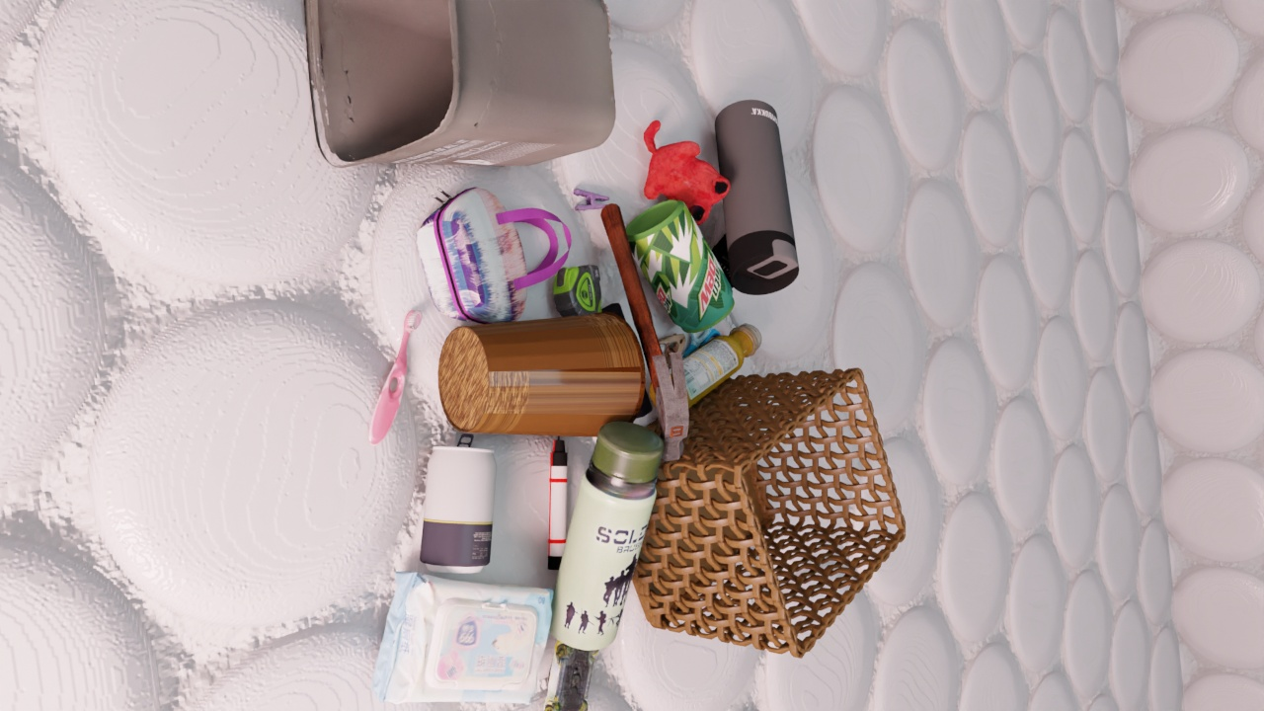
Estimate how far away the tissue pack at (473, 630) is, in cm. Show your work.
Edge pixels: (382, 638), (548, 638)
Actual size across the view: about 15.6 cm
Apparent size = 548 - 382 = 166 px
Focal length: about 910 px
Depth = focal length * actual size / apparent size = 910 * 15.6 / 166 = 85.5 cm
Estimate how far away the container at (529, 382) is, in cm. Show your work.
Edge pixels: (438, 391), (645, 370)
Actual size across the view: about 20.6 cm
Apparent size = sqrt((645 - 438)^2 + (391 - 370)^2) = 208 px
Depth = focal length * actual size / apparent size = 910 * 20.6 / 208 = 90.1 cm
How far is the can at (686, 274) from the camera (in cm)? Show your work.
Edge pixels: (646, 209), (713, 327)
Actual size across the view: about 16.1 cm
Apparent size = sqrt((713 - 646)^2 + (327 - 209)^2) = 136 px
Depth = focal length * actual size / apparent size = 910 * 16.1 / 136 = 107.7 cm
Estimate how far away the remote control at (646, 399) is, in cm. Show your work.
Edge pixels: (611, 303), (644, 416)
Actual size across the view: about 13.7 cm
Apparent size = sqrt((644 - 611)^2 + (416 - 303)^2) = 118 px
Depth = focal length * actual size / apparent size = 910 * 13.7 / 118 = 105.7 cm
